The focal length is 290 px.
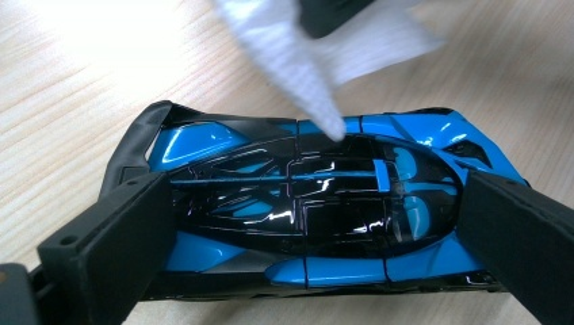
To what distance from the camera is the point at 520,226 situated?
65 mm

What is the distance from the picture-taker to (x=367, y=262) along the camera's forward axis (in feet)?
0.298

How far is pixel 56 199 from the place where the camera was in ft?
0.422

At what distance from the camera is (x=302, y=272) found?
90mm

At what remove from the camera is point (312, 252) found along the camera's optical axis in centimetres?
8.3

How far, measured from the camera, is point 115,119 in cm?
15.0

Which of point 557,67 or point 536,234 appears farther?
point 557,67

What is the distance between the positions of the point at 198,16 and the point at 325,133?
14.3cm

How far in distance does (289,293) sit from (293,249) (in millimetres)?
20

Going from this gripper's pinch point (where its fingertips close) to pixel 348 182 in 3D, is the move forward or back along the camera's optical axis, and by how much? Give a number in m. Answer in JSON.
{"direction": "back", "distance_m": 0.028}

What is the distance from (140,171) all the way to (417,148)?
89mm

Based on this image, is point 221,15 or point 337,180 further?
point 221,15

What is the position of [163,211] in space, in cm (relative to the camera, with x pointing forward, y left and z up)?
(7.9, 3.4, -1.3)

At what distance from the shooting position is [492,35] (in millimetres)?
178

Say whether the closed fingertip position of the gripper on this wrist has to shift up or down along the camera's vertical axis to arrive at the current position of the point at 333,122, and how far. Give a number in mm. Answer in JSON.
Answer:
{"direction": "up", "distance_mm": 21}

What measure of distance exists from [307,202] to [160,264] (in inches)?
1.70

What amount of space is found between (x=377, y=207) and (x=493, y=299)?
2.67 inches

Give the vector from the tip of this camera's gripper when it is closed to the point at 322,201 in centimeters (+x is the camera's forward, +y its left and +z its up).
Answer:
(-2.9, -0.1, -0.3)

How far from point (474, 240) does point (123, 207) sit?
0.089 meters

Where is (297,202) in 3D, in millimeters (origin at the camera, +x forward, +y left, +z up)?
(85, -3, -11)

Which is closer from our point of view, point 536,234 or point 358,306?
point 536,234

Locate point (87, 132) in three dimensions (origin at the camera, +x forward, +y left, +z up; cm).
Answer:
(14.6, 10.0, 1.5)

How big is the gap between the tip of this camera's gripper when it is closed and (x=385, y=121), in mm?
35

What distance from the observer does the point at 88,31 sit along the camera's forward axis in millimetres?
183

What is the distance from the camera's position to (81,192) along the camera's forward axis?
0.427ft

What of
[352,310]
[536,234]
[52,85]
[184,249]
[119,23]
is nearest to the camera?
[536,234]

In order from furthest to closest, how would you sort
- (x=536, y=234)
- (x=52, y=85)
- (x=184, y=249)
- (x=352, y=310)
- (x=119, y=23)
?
1. (x=119, y=23)
2. (x=52, y=85)
3. (x=352, y=310)
4. (x=184, y=249)
5. (x=536, y=234)
